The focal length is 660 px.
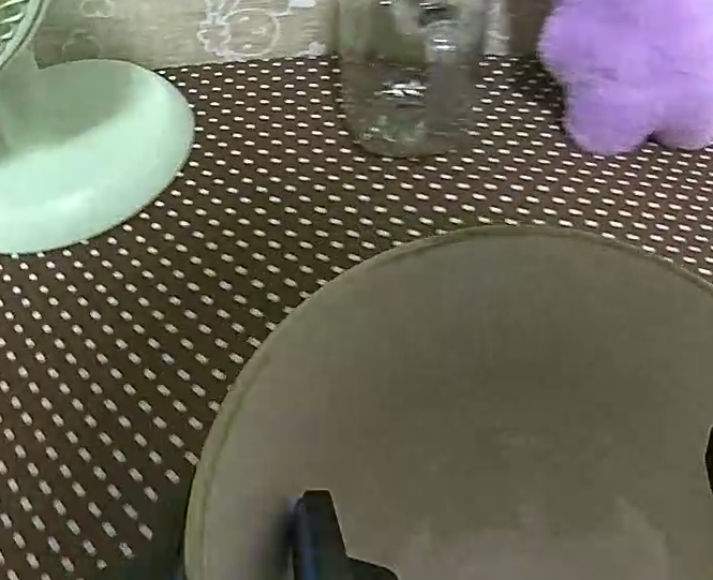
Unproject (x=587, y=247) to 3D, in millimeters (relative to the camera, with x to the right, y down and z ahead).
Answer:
(48, -9, 132)

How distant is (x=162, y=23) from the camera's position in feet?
1.420

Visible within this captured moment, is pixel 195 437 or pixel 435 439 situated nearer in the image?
pixel 435 439

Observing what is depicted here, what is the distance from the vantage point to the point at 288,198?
1.189 ft

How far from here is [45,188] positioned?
34.3 cm

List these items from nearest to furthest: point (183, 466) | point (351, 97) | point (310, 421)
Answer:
1. point (310, 421)
2. point (183, 466)
3. point (351, 97)

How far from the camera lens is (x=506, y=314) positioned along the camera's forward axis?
0.136 m

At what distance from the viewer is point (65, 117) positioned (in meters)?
0.368

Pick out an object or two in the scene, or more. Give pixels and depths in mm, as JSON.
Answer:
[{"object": "pale grey-green bowl", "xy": [515, 403], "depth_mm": 141}, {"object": "dotted brown table", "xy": [43, 360], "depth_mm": 294}]

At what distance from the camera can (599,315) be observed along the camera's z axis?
0.134 metres

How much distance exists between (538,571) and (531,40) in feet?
1.417

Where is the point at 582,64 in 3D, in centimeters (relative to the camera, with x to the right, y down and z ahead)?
(14.4, -13.9, 37.6)

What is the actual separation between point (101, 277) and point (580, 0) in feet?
1.065

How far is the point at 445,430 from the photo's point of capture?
0.139 m

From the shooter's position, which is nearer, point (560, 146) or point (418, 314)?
point (418, 314)

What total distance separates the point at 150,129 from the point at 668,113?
0.329 meters

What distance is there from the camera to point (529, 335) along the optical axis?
0.138m

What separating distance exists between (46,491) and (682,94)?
426 millimetres
